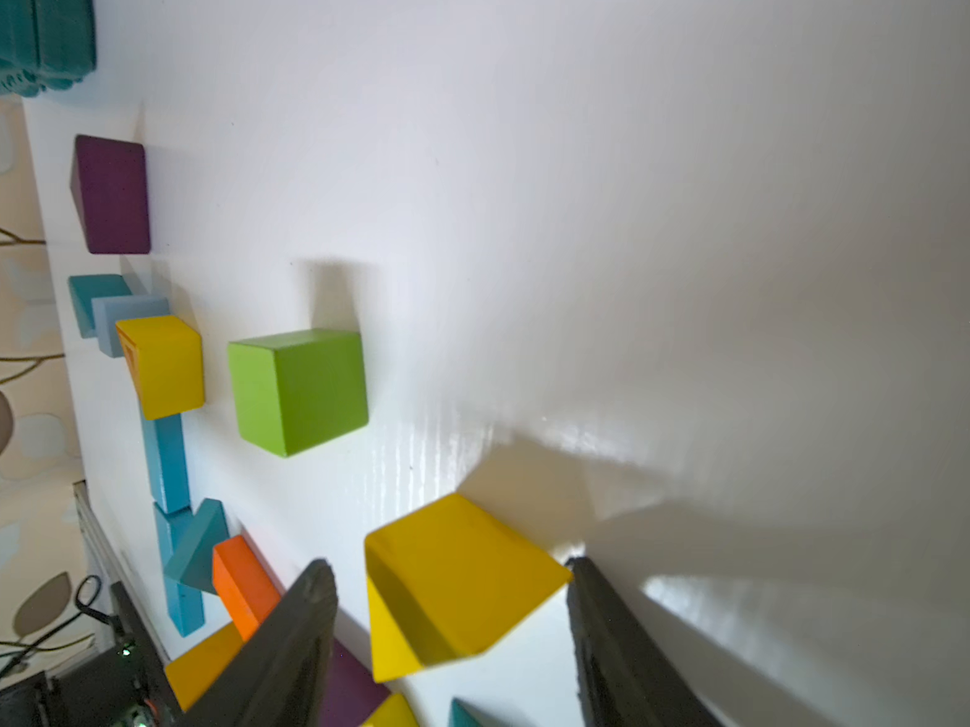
Euclidean distance to the yellow block at column 162, row 344 from fingertips ... 184 millimetres
the green cube lateral displacement from the jaws ... Left 41 millimetres
the green cube forward distance from tips along the gripper's axis ... 37 millimetres
the green cube vertical displacement from gripper boresight, wrist camera ... Up 29 millimetres
